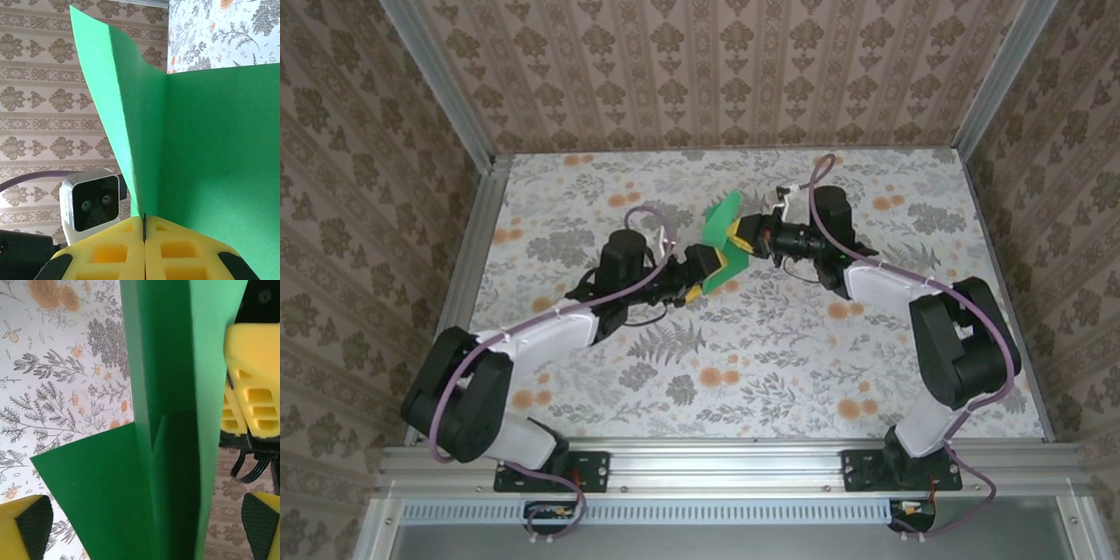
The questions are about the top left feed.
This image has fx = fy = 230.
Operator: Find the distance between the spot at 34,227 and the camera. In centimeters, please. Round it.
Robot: Around 70 cm
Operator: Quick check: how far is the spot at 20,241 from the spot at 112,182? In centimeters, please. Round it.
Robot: Around 12 cm
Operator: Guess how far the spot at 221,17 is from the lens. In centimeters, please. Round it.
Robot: Around 37 cm
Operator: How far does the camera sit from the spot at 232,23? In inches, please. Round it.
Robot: Around 13 in
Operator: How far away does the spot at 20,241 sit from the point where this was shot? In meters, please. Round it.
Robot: Around 0.22 m
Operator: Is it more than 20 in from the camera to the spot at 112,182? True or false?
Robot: False
